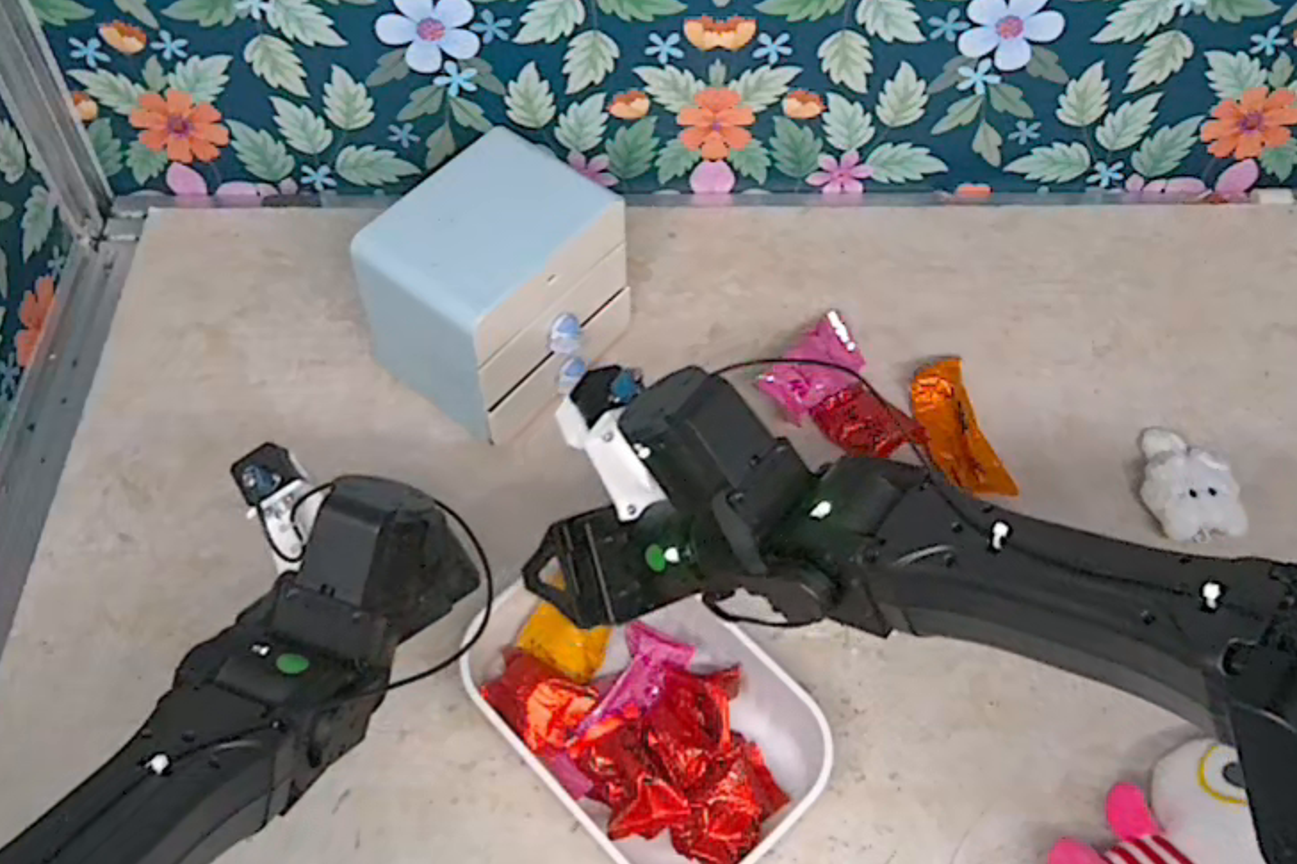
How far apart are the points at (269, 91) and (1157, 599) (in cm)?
89.4
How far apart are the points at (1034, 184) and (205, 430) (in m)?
0.788
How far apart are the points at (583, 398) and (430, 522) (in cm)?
13.4
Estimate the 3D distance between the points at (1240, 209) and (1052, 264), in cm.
20.7
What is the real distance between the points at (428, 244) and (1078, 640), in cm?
59.7
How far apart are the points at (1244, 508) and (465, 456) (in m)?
0.603
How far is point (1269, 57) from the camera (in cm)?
114.2
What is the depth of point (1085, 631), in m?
0.539
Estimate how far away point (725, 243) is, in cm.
120.9
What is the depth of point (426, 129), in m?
1.203
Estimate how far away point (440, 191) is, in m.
1.015
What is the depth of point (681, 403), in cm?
67.8
